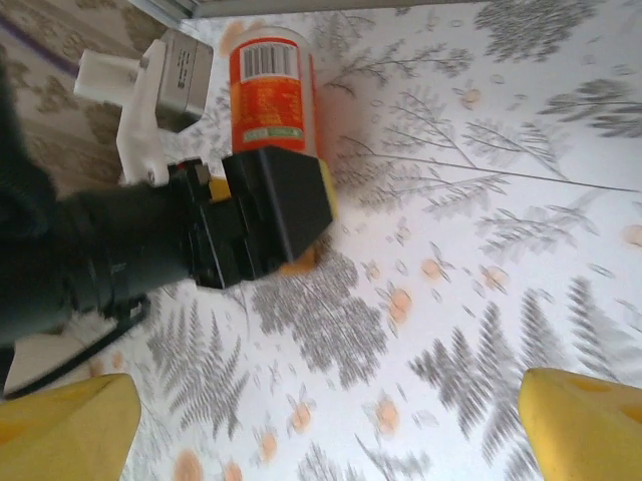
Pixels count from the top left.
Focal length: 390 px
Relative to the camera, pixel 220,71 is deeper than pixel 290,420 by 0.159 m.
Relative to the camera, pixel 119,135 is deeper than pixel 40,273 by 0.047 m.
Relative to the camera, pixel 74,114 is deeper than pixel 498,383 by 0.343 m.
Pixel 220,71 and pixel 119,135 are 0.243 m apart.
